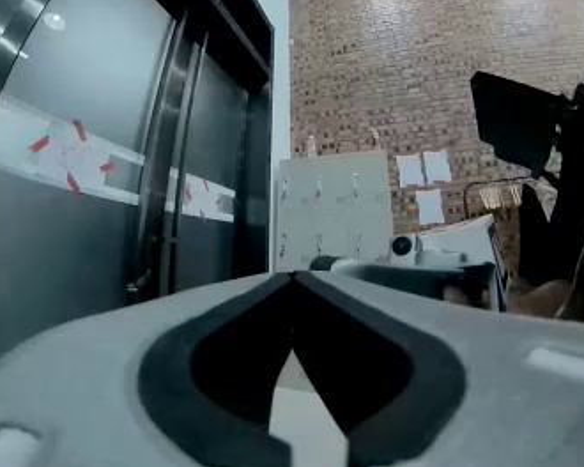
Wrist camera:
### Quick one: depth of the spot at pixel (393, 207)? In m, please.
From the viewpoint of this photo, the spot at pixel (393, 207) is 2.356 m away.

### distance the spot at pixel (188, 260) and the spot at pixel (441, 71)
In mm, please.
The real-world distance between the spot at pixel (188, 260) and the spot at pixel (441, 71) is approximately 2993 mm.

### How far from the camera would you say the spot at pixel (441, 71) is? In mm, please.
The distance between the lens and the spot at pixel (441, 71) is 2273 mm.

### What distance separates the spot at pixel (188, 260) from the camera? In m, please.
The spot at pixel (188, 260) sits 1.567 m from the camera.

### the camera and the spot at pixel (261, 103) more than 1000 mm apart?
Yes

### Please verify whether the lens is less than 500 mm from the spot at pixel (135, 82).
No

